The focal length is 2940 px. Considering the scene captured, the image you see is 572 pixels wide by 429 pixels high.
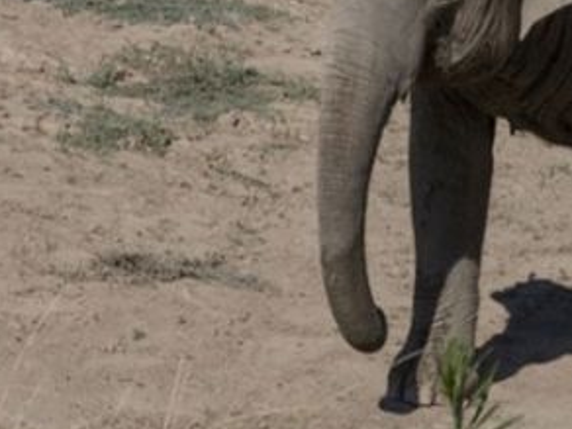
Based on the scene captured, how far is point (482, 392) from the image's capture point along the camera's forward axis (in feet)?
14.7

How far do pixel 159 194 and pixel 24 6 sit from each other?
197 centimetres

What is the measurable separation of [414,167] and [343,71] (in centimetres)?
89

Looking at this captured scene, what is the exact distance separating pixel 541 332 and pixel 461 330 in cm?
94

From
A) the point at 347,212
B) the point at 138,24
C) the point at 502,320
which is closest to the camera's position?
the point at 347,212

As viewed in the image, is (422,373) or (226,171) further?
(226,171)

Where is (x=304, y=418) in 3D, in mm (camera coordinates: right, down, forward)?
(52, 572, 8262)

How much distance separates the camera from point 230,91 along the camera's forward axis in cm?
1146

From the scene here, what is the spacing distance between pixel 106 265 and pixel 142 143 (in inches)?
50.4

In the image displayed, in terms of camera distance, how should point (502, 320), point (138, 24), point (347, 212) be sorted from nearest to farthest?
point (347, 212), point (502, 320), point (138, 24)

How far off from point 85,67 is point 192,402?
3227mm

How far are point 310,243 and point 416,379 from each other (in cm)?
148

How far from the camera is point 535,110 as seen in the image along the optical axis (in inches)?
340

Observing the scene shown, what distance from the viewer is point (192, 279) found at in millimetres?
9475

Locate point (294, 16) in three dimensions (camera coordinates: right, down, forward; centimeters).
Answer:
(4, -85, 1261)

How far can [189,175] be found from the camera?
1055 cm

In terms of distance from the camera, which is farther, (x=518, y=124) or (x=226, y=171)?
(x=226, y=171)

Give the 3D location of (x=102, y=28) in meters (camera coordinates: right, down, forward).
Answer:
(-0.74, -0.75, 11.92)

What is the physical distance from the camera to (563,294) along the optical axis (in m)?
9.92

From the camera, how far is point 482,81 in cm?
838

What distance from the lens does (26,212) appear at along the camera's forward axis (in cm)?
978

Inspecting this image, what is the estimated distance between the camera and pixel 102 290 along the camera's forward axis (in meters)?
9.22

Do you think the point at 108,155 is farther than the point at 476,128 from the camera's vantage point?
Yes
